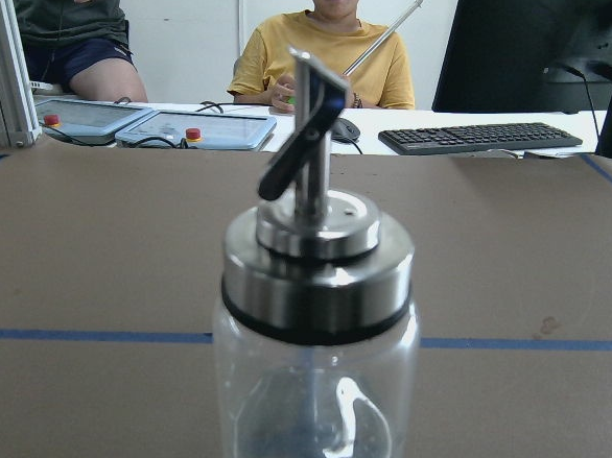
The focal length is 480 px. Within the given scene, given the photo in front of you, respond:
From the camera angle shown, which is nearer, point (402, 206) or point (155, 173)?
point (402, 206)

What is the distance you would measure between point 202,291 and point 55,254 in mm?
147

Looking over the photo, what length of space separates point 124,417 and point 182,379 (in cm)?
4.0

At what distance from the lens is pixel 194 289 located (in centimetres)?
38.7

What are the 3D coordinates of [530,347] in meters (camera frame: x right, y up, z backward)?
(0.158, -0.084, -0.342)

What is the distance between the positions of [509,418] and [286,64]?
54.00 inches

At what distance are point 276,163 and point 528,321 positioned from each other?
1.051ft

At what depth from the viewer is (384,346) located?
0.390 feet

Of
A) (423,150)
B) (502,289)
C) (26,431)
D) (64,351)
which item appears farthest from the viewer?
(423,150)

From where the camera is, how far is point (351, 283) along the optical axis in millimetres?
110

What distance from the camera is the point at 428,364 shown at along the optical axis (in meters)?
0.32

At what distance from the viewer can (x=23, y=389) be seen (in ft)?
0.94

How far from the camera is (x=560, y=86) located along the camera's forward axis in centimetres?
80.3

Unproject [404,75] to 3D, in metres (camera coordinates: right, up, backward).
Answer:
(0.310, 0.482, -1.524)

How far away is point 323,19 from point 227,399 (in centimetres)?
152.5

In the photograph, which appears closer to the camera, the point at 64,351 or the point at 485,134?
the point at 64,351

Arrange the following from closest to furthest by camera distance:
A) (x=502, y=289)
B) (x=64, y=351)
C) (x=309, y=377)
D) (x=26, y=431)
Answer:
1. (x=309, y=377)
2. (x=26, y=431)
3. (x=64, y=351)
4. (x=502, y=289)

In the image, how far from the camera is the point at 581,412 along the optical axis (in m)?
0.29

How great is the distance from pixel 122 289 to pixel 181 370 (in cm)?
10.9

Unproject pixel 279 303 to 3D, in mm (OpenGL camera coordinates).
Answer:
(-6, -17, -111)

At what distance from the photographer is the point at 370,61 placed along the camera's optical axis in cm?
149.0

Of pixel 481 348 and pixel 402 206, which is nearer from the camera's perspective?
pixel 481 348

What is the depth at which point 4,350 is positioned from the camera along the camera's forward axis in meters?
0.32
